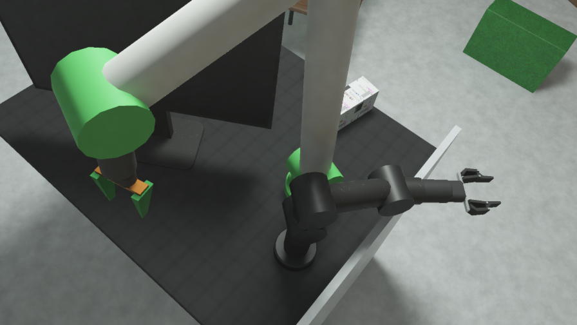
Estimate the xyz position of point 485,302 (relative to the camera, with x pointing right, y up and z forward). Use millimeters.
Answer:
(882, -626, 2077)

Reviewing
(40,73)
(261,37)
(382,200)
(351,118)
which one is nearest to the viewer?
(261,37)

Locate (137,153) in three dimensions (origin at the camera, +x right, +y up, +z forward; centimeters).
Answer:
(-41.8, 2.4, 128.7)

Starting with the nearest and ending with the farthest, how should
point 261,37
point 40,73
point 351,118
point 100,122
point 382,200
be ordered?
point 100,122
point 261,37
point 382,200
point 40,73
point 351,118

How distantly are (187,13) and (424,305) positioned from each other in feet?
5.927

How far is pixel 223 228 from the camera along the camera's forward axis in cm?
120.4

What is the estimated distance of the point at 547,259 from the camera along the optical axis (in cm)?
222.3

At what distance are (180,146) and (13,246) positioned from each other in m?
1.184

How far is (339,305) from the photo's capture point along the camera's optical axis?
6.573 ft

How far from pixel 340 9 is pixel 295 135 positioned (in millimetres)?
719

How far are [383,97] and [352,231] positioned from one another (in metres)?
1.584

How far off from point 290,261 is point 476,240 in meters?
1.427

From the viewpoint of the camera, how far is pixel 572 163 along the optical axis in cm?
255.5

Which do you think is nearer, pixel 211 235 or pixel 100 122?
pixel 100 122

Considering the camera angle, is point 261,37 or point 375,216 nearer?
point 261,37

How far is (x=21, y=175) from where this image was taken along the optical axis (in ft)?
7.155

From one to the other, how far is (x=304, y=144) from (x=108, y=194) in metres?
0.426

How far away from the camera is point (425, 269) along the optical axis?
6.999ft

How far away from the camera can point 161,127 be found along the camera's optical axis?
1283 mm

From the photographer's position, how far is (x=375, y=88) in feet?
4.601

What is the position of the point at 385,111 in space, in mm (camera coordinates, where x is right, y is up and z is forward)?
(546, 285, 2617)

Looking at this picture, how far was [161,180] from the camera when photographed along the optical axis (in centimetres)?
126.1
